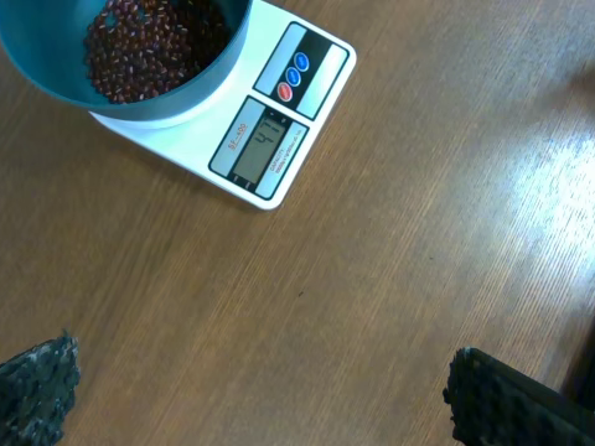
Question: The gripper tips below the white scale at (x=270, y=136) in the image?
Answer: Yes.

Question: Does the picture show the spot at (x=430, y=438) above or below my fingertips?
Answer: The spot at (x=430, y=438) appears below the fingertips in the picture.

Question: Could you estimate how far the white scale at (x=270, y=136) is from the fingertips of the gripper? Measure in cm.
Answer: About 24.4 centimeters from the white scale at (x=270, y=136).

